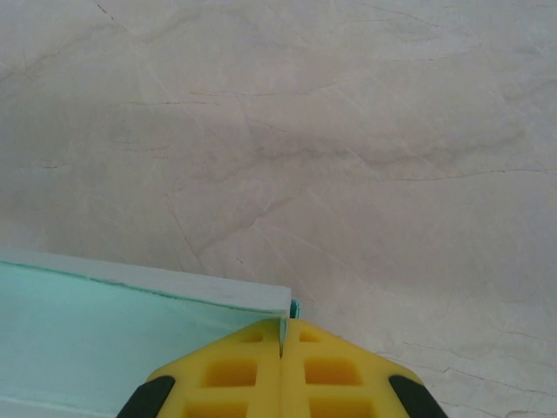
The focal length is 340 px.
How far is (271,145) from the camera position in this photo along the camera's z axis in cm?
20.7

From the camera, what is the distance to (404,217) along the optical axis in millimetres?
193

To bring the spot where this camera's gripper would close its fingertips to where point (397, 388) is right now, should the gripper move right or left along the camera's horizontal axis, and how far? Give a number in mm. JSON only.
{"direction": "right", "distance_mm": 20}

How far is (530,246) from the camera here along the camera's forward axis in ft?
0.605

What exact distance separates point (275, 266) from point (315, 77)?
0.118 meters

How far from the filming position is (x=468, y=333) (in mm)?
180

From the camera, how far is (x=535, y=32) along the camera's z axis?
20.5 cm

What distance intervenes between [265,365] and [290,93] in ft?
0.582

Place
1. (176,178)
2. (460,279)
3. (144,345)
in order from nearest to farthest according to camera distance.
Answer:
(144,345)
(460,279)
(176,178)

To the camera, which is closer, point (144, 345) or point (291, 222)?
point (144, 345)

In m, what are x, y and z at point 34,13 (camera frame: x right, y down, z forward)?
(-0.169, -0.138, 0.238)

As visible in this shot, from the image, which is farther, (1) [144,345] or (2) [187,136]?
(2) [187,136]

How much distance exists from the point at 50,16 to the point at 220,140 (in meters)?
0.157

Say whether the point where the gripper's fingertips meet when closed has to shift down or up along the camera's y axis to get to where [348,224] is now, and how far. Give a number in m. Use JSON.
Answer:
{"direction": "up", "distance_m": 0.027}

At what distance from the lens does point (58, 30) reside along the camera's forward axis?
235mm

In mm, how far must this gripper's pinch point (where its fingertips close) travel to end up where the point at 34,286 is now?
82

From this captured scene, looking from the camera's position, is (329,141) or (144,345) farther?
(329,141)

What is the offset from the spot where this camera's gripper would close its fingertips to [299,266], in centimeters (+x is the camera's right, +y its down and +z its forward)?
(1.3, -0.3, 10.1)

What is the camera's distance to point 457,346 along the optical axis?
0.588 ft

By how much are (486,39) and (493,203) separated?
102mm

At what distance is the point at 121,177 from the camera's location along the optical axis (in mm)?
212

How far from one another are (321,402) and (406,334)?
14.4 cm

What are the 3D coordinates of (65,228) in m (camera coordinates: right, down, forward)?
(-0.129, 0.011, 0.209)

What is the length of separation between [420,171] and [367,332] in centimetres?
9.6

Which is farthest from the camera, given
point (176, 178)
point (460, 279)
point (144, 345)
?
point (176, 178)

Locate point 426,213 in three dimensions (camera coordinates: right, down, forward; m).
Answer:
(0.085, 0.002, 0.192)

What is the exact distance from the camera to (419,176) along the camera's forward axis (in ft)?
0.643
